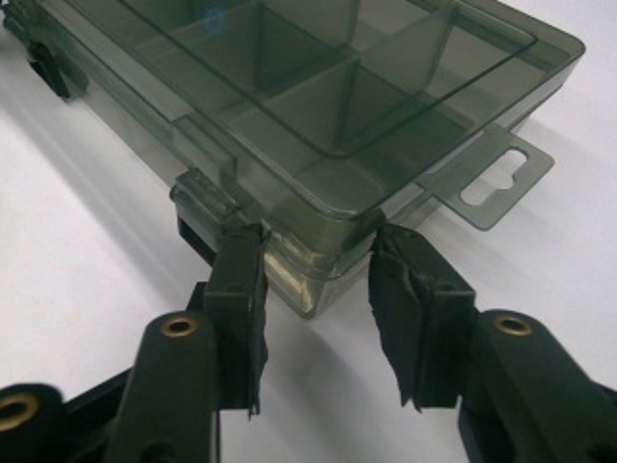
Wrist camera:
> What's the length of the vector from the box seen at (309,87) to the spot at pixel (338,396), in millimetres?
about 91 mm
> whats closer to the camera the spot at pixel (214,234) or the spot at pixel (251,31)
the spot at pixel (214,234)
> Please report how much more distance separates the camera from the spot at pixel (16,68) than from the spot at pixel (338,396). [millimetres]
about 68 mm
